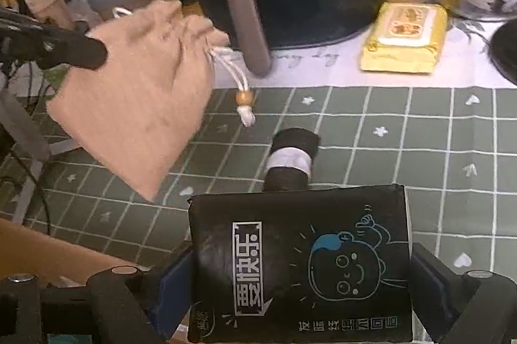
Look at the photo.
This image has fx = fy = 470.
Operator: The yellow wipes pack near <406, 36> is staying where it is; to get the pouch there, must it go farther from the camera or closer to it?
Robot: farther
Operator: To drag the black tissue pack near <301, 264> across to the pouch, does it go up or down in the image?
Robot: up
Operator: left or right: which way does the green checked cloth near <497, 167> go to reach the pouch?
Robot: left
Operator: Does the open cardboard box near <14, 262> need to be pushed right or left to be horizontally centred in the photo?
Robot: right
Operator: To bring the pouch to the yellow wipes pack near <406, 36>, is the motion to the right or to the left in the image?
Robot: right
Operator: If the black tissue pack near <301, 264> marks the destination, how far should the green checked cloth near <497, 167> travel left/right, up/down and forward/back as the camera sees it? (in inches)
Robot: left 7.3 inches, down 0.3 inches and back 11.6 inches
Operator: Is the yellow wipes pack near <406, 36> thinner than 5 inches across? Return a boolean.
Robot: true
